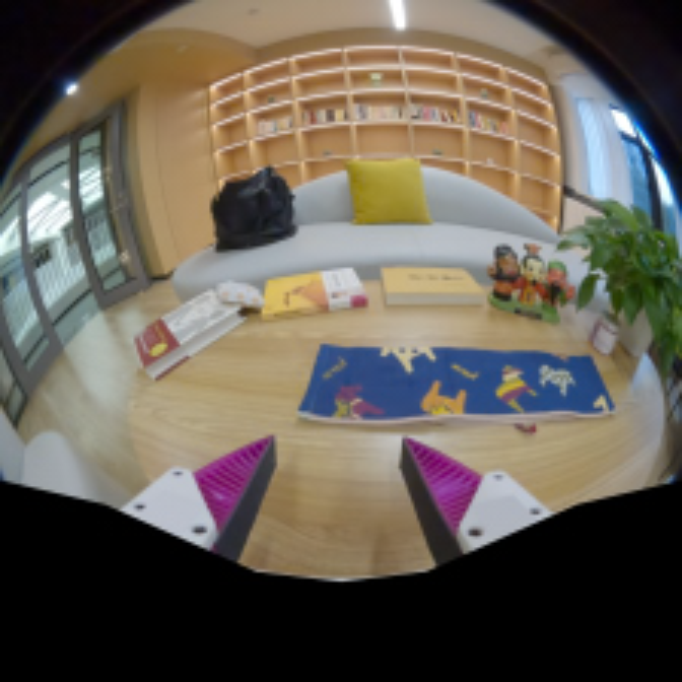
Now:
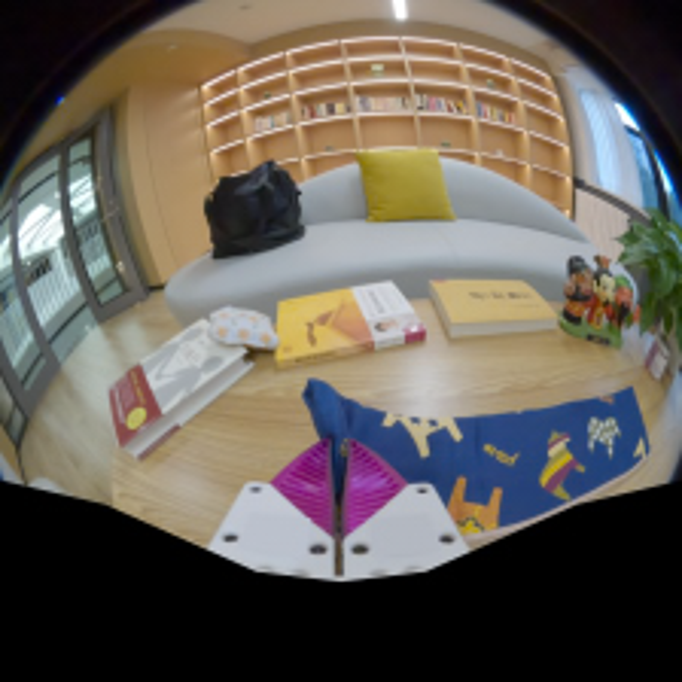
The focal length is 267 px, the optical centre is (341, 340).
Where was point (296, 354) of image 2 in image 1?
[275, 311]
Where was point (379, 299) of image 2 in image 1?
[338, 279]
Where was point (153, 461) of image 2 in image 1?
[166, 380]
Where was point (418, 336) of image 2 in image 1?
[361, 302]
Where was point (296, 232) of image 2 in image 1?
[288, 231]
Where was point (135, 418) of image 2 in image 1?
[158, 349]
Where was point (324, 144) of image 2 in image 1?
[322, 149]
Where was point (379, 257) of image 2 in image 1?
[354, 253]
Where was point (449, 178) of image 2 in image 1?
[429, 185]
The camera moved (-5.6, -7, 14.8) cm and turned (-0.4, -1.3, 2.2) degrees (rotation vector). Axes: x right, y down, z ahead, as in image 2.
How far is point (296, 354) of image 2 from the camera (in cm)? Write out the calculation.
Same point in image 1: (275, 311)
Lens distortion: small
Without the rotation = (275, 311) rotated by (0.4, 1.3, -2.2) degrees = (280, 312)
Parallax in y = 312 - 354 = -42 px
Pixels from centre = 312 - 340 = -28 px
Depth = (focal length · move down - pixels from centre · move ahead) / parallax = (267 · (-7) - (-28) · 14.8) / (-42) = (-1869 - (-414.4)) / (-42) = -1454.6 / (-42) = 34.6 cm
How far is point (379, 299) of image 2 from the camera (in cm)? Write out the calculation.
Same point in image 1: (338, 279)
Lens distortion: small
Without the rotation = (338, 279) rotated by (0.4, 1.3, -2.2) degrees = (342, 277)
Parallax in x = 342 - 379 = -37 px
Pixels from centre = 342 - 341 = 1 px
Depth = (focal length · move right - pixels from centre · move ahead) / parallax = (267 · (-5.6) - 1 · 14.8) / (-37) = (-1495.2 - 14.8) / (-37) = -1510 / (-37) = 40.8 cm
